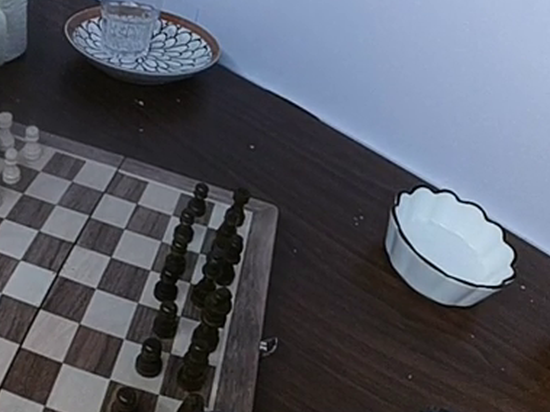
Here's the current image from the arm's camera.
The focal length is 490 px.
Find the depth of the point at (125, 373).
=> roughly 273 millimeters
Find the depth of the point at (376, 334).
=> roughly 388 millimeters
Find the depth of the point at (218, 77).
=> roughly 648 millimeters
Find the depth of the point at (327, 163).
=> roughly 566 millimeters
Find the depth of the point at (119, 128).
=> roughly 493 millimeters
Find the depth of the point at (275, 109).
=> roughly 623 millimeters
